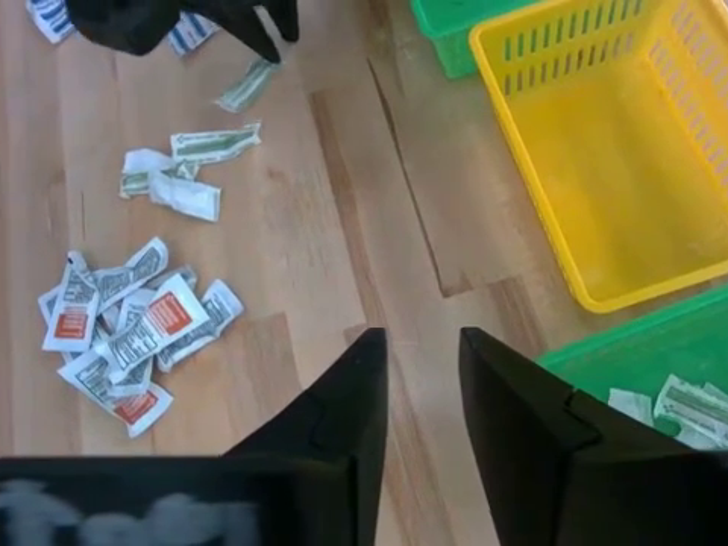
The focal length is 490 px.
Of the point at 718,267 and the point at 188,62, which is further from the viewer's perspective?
the point at 188,62

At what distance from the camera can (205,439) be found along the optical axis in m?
0.274

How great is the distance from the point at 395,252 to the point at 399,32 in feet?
0.493

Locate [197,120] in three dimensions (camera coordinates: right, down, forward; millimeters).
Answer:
(-110, -102, 334)

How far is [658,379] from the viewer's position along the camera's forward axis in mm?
230

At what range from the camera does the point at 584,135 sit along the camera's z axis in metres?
0.271

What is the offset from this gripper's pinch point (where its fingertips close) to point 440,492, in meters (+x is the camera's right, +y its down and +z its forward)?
(0.022, 0.090, 0.133)

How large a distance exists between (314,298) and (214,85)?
6.65 inches

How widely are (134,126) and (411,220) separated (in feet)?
0.679

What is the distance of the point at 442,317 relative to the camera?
0.264 metres

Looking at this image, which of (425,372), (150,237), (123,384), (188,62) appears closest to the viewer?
(425,372)

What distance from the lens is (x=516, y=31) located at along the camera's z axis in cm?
24.2

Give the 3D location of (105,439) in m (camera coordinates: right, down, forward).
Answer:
(-0.147, 0.094, 0.286)

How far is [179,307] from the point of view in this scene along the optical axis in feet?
0.940

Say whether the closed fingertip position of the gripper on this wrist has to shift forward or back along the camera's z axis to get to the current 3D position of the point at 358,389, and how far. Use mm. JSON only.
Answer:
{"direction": "back", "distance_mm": 33}

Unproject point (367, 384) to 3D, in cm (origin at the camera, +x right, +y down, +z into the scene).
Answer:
(0.1, 1.7, 7.7)

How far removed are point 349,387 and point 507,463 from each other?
0.028m

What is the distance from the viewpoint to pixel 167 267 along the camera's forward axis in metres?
0.307

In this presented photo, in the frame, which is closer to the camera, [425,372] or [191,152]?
[425,372]

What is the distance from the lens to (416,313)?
0.268 m

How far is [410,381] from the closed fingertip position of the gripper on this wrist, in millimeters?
155

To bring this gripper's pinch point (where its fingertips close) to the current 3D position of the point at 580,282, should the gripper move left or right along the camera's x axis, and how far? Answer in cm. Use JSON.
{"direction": "right", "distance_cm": 7.3}

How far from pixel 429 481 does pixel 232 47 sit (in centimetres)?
30.5

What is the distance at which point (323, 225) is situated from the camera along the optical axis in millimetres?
294

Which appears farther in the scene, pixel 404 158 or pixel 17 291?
pixel 17 291

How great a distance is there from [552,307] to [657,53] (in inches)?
5.95

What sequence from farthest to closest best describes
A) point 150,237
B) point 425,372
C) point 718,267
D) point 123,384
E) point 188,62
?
1. point 188,62
2. point 150,237
3. point 123,384
4. point 425,372
5. point 718,267
